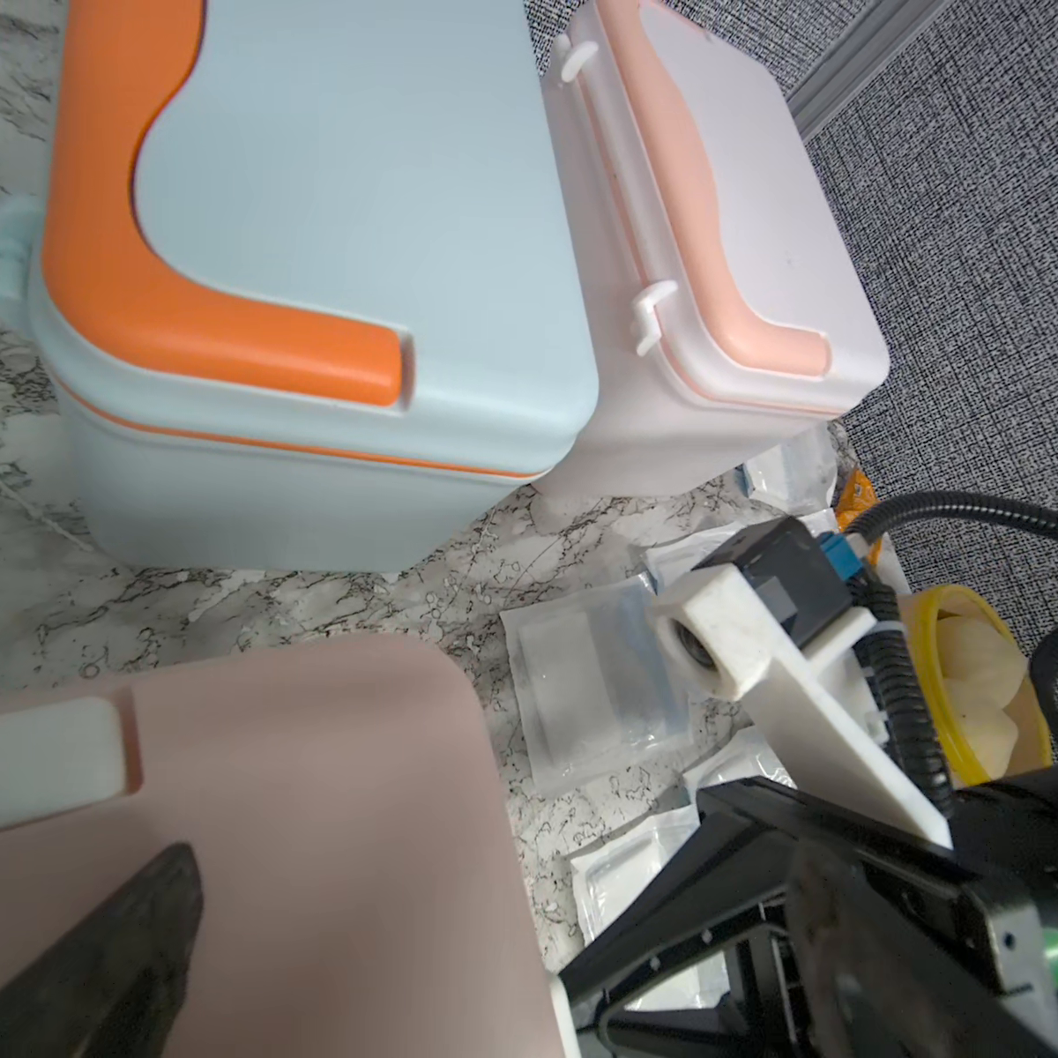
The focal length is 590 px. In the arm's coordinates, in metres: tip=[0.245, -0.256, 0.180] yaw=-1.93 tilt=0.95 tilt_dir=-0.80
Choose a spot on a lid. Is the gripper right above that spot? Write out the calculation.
Lid: at (304, 240)
Where the gripper would land: (258, 816)
Gap right in the image ≈ -0.036 m (measured parallel to the ground, though from here the point appears right of the landing spot)
Gap up in the image ≈ 0.121 m
Image right, in the arm's axes = (cos(yaw), sin(yaw)) = (cos(-1.93), sin(-1.93)) = (-0.352, -0.936)
Image up, in the arm's axes = (-sin(yaw), cos(yaw)) = (0.936, -0.352)
Move = gap right × image right + gap up × image up = -0.036 × (-0.352, -0.936) + 0.121 × (0.936, -0.352) = (0.126, -0.009) m
Target = tip + move = (0.245, -0.256) + (0.126, -0.009) = (0.371, -0.265) m
Distance to move = √(0.126² + (-0.009)²) = 0.126 m
Lined up (within 0.02 m)? 0.126 ≥ 0.02, so no
